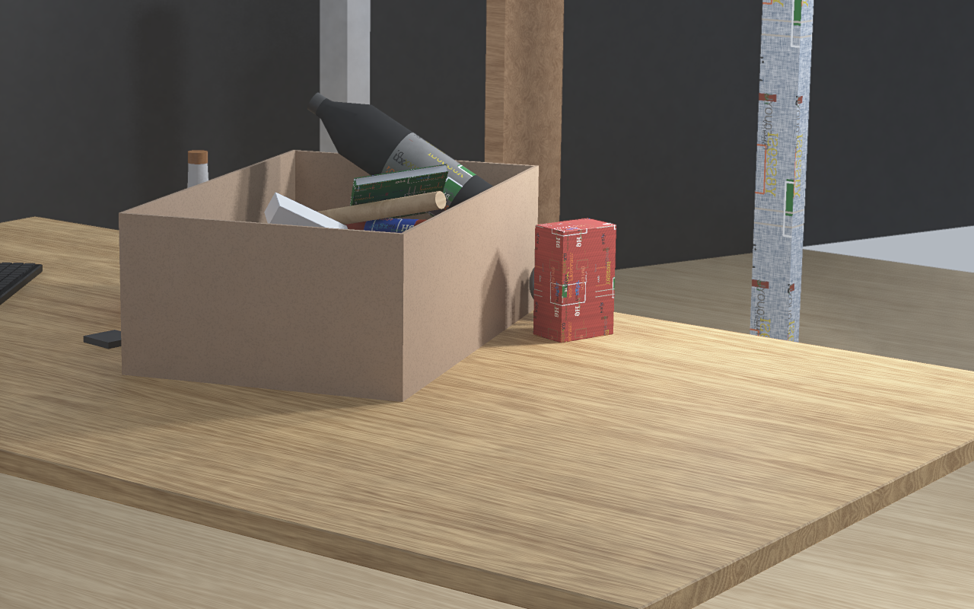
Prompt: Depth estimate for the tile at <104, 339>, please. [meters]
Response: 3.27m

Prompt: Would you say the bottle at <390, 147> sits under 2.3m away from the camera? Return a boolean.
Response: false

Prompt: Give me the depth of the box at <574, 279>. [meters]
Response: 3.31m

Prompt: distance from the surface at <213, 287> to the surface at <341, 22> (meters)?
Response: 2.81m

